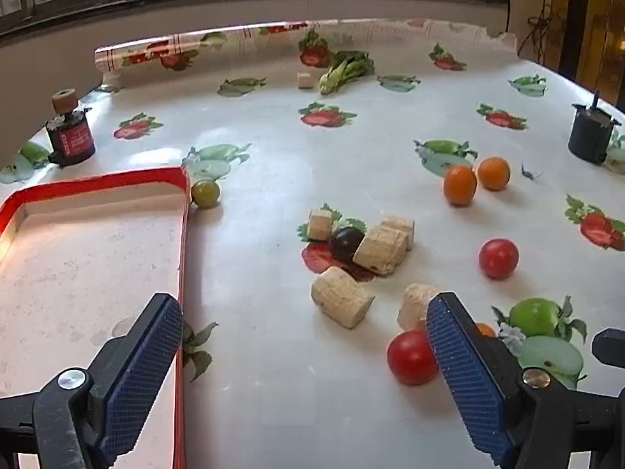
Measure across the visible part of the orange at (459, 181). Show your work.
True size ≈ 3.7 cm
Edge pixels: (459, 165), (459, 205)
Apparent size = 205 - 165 = 40 px
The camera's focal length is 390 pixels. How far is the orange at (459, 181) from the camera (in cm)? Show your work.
Depth = focal length · true size / apparent size = 390 · 3.7 / 40 = 36.1 cm
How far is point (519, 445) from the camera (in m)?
0.056
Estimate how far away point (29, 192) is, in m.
0.343
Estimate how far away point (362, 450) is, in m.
0.177
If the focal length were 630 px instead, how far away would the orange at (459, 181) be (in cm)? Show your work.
Depth = focal length · true size / apparent size = 630 · 3.7 / 40 = 58.3 cm
